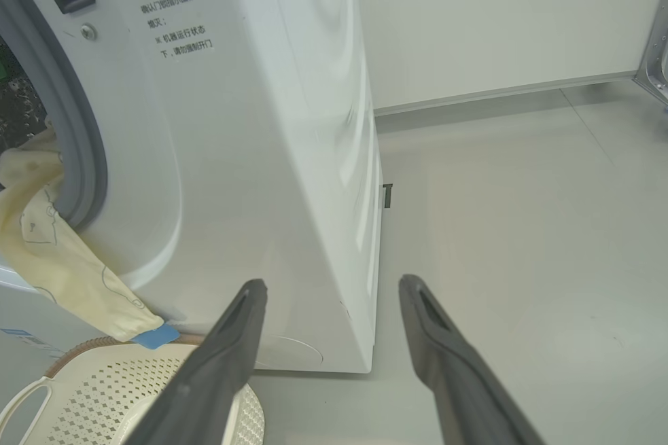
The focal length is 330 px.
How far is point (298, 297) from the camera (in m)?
0.324
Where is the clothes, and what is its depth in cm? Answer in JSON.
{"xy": [55, 265], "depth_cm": 33.1}
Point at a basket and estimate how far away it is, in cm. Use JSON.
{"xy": [103, 407], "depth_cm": 48.4}
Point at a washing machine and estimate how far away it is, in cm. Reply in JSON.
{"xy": [280, 169], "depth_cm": 21.4}
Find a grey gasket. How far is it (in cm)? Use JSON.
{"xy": [82, 143], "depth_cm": 23.8}
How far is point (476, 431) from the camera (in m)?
0.062
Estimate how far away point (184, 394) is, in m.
0.066
